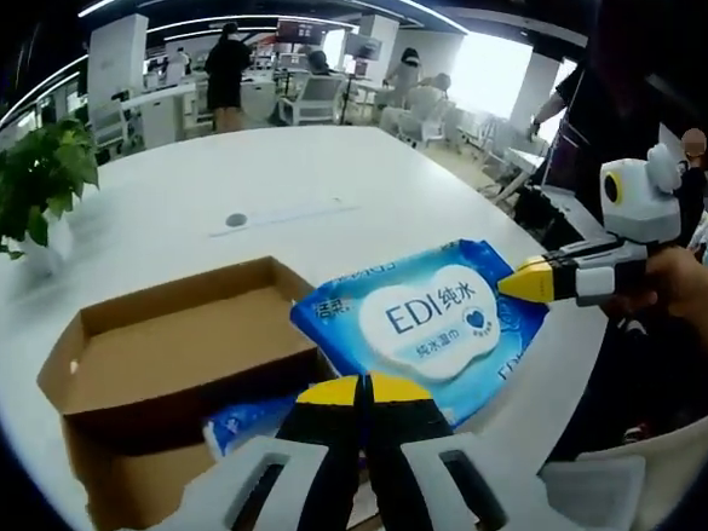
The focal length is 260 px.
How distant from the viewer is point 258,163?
610 mm

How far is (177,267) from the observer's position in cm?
33.3

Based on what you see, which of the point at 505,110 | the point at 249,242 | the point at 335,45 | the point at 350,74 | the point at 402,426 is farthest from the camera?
the point at 335,45

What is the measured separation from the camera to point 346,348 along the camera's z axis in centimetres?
13.4

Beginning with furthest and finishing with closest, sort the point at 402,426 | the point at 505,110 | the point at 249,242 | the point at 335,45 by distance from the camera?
the point at 335,45 > the point at 505,110 > the point at 249,242 > the point at 402,426

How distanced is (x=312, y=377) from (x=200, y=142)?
87.0 centimetres

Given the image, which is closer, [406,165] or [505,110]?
[406,165]

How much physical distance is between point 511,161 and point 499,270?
2321mm

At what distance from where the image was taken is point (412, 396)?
0.084m

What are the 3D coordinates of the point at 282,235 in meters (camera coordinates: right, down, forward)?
(-0.123, -0.052, 0.426)

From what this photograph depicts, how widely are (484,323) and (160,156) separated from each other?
933 millimetres

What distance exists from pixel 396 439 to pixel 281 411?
164 mm

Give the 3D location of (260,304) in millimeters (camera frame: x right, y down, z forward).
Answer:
(-109, 45, 282)

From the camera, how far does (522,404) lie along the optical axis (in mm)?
260

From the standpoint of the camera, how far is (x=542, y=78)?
8.536ft

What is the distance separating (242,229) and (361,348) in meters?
0.365

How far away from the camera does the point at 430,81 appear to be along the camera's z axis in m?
2.327

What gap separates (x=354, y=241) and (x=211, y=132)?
109.42 inches

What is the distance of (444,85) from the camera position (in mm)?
2245

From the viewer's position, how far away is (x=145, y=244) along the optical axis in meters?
0.348

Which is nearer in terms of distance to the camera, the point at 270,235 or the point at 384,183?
the point at 270,235

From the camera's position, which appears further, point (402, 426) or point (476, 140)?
point (476, 140)

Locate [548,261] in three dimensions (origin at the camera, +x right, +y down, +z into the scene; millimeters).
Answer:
(155, -2, 161)
